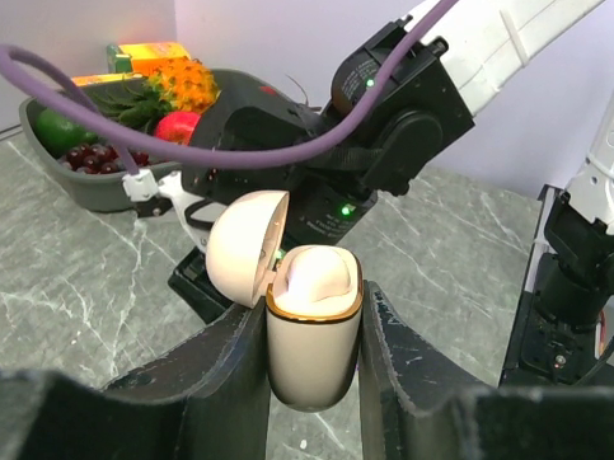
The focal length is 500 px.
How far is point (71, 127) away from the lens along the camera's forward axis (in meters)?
0.65

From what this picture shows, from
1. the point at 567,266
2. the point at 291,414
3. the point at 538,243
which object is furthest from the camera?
the point at 538,243

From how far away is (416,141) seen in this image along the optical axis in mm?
280

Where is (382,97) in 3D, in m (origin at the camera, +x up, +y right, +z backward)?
(0.074, 0.042, -0.275)

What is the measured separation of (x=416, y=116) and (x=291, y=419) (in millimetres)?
273

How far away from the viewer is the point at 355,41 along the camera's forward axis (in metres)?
0.79

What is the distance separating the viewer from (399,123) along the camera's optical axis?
0.28 m

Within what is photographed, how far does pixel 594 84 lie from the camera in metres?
0.65

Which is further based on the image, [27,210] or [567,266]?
[27,210]

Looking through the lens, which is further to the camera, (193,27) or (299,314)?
(193,27)

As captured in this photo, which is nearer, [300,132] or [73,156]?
[300,132]

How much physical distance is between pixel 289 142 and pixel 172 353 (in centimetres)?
20.7

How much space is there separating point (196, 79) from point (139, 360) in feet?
1.45

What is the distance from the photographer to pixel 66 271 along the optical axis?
0.53 m

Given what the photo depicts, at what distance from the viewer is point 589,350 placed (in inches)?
19.21

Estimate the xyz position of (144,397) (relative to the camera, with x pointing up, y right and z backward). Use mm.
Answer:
(-23, -23, -71)

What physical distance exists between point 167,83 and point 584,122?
59.6cm

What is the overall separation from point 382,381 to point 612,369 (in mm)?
510

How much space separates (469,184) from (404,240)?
193 millimetres

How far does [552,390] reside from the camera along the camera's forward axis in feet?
0.11

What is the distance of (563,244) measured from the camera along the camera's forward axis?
462mm

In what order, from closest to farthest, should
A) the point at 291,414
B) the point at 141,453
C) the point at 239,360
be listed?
the point at 141,453 → the point at 239,360 → the point at 291,414

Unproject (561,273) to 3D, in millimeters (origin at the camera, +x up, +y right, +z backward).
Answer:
(-45, 262, -494)
